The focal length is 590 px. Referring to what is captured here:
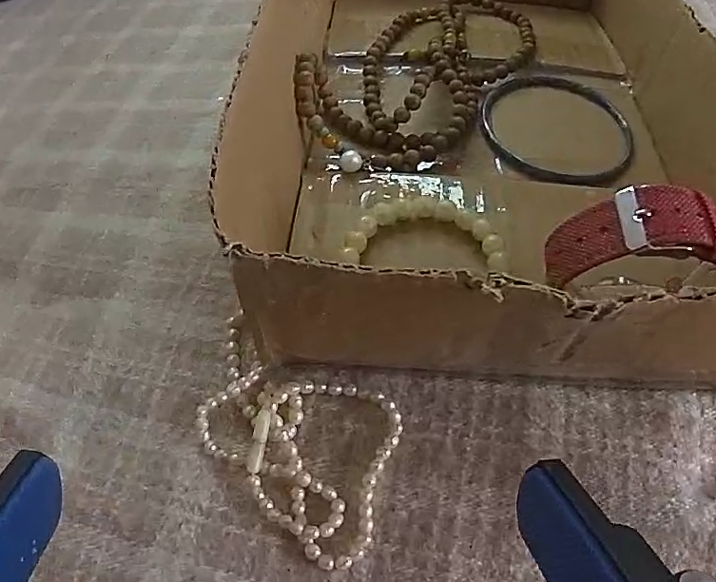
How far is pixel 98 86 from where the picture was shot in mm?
281

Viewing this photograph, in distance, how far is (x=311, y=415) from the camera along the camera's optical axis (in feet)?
0.554

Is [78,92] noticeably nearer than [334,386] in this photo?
No

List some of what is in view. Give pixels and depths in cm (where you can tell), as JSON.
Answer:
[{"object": "dark bangle", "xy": [554, 129]}, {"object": "cream bead bracelet", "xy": [431, 223]}, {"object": "red watch strap", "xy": [649, 227], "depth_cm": 13.0}, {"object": "cardboard box", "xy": [518, 328], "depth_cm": 13.2}, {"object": "pearl necklace", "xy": [295, 467]}]

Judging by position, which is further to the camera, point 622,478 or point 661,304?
point 622,478

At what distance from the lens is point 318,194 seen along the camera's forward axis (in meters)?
0.213

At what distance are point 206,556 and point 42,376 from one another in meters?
0.086

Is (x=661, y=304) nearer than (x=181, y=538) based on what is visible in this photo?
Yes

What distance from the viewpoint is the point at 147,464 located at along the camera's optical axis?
0.522ft

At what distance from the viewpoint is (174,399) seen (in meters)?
0.172

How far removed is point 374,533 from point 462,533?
24mm

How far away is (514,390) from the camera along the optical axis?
0.171 metres

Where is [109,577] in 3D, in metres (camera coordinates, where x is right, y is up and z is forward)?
(-0.067, -0.081, 0.138)

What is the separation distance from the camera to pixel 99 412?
0.555 ft

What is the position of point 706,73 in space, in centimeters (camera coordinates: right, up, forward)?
(14.1, 8.4, 19.2)

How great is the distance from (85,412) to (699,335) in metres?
0.180

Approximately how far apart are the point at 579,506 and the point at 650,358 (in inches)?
2.78

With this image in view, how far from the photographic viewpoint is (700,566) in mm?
133
